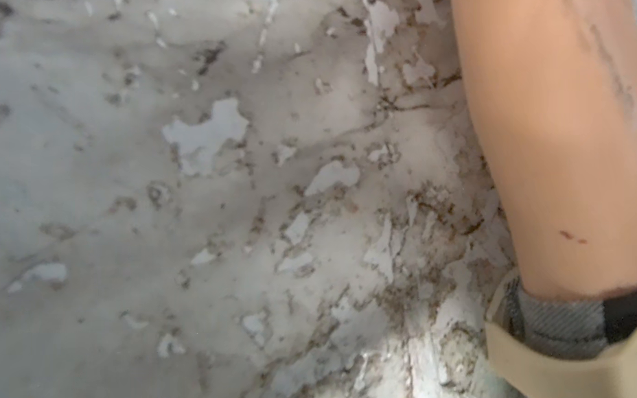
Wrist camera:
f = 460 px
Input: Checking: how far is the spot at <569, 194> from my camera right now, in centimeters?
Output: 9.6
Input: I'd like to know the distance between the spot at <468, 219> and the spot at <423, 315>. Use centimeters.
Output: 2.8
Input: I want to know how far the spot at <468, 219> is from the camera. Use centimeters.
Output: 12.8
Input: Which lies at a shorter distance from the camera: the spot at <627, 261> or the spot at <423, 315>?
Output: spot at <627, 261>
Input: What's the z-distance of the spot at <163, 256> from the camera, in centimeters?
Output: 10.2
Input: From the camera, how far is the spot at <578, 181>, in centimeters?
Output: 9.4
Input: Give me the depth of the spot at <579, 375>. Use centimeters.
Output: 9.7
